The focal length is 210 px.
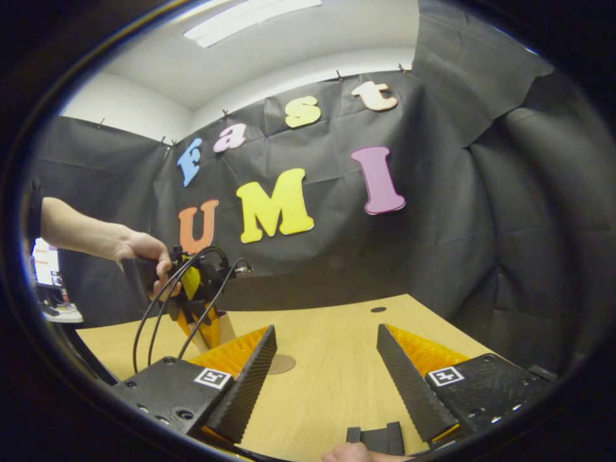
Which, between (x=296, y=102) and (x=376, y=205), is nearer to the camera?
(x=376, y=205)

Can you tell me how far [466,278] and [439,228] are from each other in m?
0.24

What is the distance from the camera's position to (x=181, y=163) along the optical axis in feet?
4.30

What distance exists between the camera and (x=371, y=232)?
2.346 feet

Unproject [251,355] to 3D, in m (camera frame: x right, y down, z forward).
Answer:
(-0.036, 0.083, 0.098)

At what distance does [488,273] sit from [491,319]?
0.23 m

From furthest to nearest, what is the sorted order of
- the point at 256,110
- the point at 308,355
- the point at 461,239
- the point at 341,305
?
1. the point at 256,110
2. the point at 341,305
3. the point at 461,239
4. the point at 308,355

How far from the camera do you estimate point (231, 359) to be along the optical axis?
90 millimetres

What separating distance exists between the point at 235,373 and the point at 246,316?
0.78 metres

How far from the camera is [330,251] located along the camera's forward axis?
76.6cm

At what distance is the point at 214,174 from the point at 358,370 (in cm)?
124.6

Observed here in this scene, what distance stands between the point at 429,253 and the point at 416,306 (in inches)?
9.09

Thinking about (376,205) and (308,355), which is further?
(376,205)

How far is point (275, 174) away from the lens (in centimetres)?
93.4

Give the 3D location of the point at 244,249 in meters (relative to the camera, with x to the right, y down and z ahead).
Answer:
(-0.292, 0.092, 0.902)

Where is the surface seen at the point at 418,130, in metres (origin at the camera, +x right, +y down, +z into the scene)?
(0.460, -0.497, 0.688)

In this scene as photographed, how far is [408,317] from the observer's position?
0.46 meters

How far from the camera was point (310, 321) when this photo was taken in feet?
2.00

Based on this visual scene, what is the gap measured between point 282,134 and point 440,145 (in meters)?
0.78

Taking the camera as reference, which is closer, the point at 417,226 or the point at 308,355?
the point at 308,355

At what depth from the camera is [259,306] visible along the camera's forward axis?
0.83 m

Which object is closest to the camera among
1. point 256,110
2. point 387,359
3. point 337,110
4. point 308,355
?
point 387,359

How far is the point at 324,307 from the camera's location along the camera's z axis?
29.81 inches
